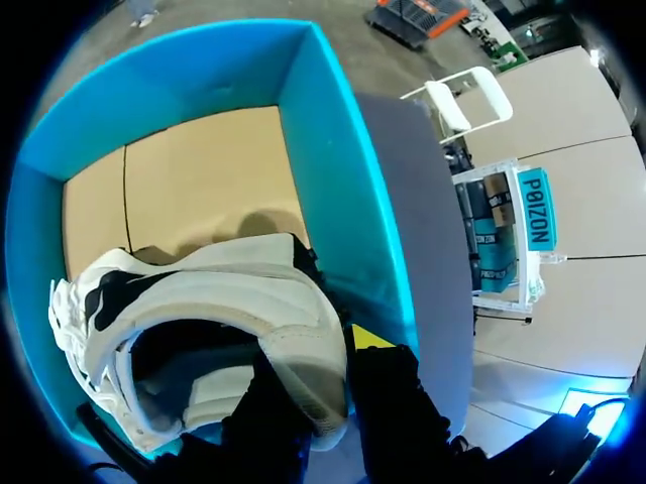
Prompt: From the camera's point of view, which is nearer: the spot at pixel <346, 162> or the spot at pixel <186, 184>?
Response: the spot at pixel <346, 162>

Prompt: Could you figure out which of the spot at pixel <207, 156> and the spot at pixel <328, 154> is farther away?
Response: the spot at pixel <207, 156>

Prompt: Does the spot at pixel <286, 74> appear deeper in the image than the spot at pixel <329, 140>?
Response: yes

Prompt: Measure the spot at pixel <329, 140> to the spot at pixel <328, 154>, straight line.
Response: 0.4 inches

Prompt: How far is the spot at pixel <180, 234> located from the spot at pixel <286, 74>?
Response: 8.1 inches

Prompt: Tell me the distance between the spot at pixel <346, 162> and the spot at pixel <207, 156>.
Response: 6.6 inches

